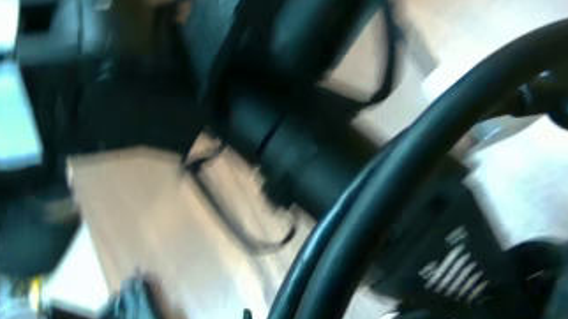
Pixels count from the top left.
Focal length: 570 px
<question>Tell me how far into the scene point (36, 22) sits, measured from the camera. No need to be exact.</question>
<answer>Point (36, 22) sits 9 in from the camera.</answer>
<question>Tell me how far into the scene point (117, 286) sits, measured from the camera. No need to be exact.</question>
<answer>Point (117, 286) sits 26 in from the camera.</answer>
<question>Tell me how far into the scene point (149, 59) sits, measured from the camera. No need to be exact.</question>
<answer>Point (149, 59) sits 9 in from the camera.</answer>
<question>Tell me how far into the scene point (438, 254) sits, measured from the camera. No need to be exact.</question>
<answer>Point (438, 254) sits 10 in from the camera.</answer>
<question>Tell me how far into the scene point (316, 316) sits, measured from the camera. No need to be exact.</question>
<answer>Point (316, 316) sits 3 in from the camera.</answer>
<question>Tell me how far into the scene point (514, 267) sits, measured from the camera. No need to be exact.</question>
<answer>Point (514, 267) sits 11 in from the camera.</answer>
